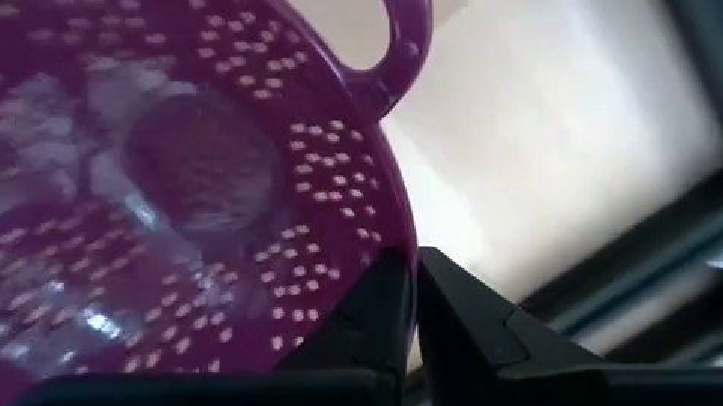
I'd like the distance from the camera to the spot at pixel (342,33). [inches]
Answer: About 6.4 in
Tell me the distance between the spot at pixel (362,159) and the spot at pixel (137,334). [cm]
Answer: About 7.7 cm
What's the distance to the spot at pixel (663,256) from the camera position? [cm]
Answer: About 18.8 cm
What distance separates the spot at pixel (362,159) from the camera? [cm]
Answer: About 11.1 cm
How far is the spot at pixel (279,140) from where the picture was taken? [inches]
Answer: About 4.8 in
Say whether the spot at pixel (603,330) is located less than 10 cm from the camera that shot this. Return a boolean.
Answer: False
